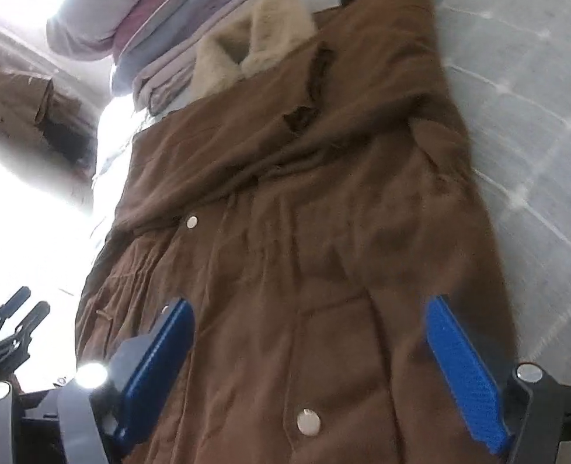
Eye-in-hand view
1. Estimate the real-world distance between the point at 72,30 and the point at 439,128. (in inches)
Roughly 33.6 in in a straight line.
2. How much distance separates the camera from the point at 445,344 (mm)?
The point at 445,344 sits about 96 mm away.
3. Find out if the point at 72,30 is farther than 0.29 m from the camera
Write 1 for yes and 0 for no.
1
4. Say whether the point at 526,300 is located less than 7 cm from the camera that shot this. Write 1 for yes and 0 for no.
0
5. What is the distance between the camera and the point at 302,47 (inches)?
It's about 15.8 in away.
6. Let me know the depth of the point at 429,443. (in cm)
Maybe 13.9 cm.
